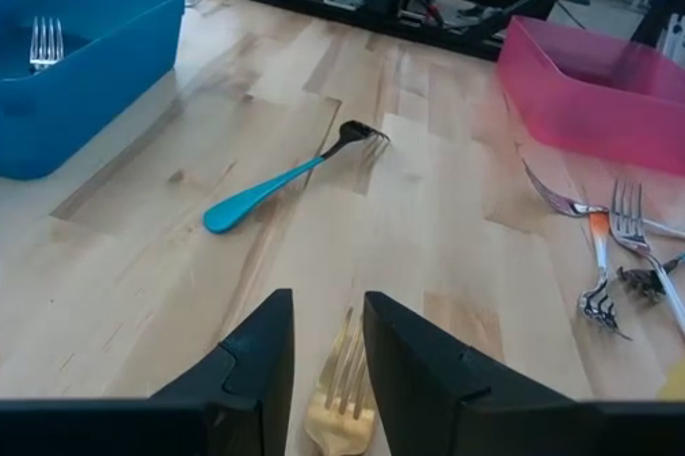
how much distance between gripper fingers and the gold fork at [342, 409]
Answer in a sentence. The gap from the gripper tips to the gold fork at [342, 409] is around 9.6 centimeters.
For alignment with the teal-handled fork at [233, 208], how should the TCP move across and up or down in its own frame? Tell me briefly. It's 4.6 centimeters left and 2.4 centimeters down.
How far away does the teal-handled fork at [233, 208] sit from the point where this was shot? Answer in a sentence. Relative to the camera, the teal-handled fork at [233, 208] sits at a depth of 27.5 centimeters.
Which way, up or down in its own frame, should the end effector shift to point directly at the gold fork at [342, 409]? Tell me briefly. Go down.
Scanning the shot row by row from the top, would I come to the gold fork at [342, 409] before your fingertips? No.
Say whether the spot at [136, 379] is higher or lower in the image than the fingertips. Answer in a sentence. The spot at [136, 379] is lower in the image.
